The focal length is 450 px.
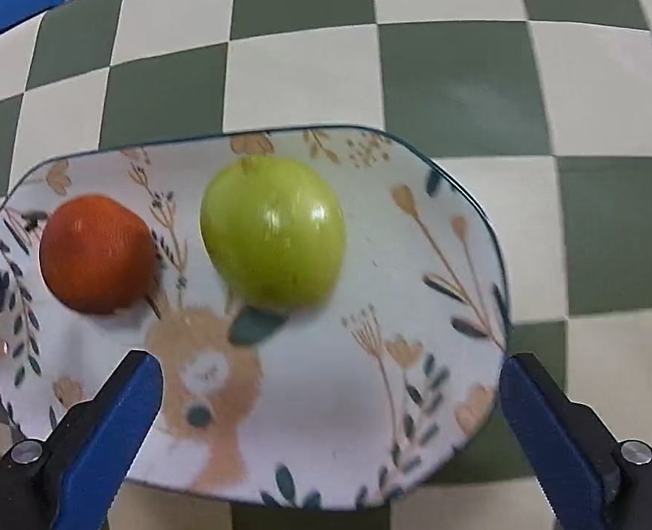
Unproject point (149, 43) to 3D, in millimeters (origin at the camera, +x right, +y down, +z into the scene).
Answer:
(-106, -130, 232)

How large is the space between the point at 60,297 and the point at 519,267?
202mm

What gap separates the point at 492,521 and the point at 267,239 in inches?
6.67

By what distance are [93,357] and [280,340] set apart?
4.15 inches

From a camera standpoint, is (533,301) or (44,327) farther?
(44,327)

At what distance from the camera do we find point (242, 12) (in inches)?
8.78

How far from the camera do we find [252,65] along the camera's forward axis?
0.219 meters

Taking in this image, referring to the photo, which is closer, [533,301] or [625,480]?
[625,480]

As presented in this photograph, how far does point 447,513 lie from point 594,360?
0.099 m

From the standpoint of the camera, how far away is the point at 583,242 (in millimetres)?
186

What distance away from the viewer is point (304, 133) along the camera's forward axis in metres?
0.182

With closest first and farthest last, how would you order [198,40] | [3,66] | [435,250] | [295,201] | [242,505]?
1. [295,201]
2. [435,250]
3. [242,505]
4. [198,40]
5. [3,66]

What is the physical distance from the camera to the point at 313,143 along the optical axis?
0.184m

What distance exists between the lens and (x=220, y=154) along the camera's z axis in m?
0.193

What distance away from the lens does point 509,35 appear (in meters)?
0.197

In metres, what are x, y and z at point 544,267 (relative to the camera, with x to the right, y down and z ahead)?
(0.098, 0.003, 0.189)

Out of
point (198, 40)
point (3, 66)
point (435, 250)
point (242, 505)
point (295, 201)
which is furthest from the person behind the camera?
point (3, 66)

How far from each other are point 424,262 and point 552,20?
5.89 inches

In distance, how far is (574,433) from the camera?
77 mm

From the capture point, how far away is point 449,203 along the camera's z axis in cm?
17.2

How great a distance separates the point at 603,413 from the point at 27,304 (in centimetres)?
31.1

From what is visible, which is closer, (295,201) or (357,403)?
(295,201)

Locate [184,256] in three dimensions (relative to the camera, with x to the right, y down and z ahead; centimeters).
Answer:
(-6.7, -0.3, 21.0)
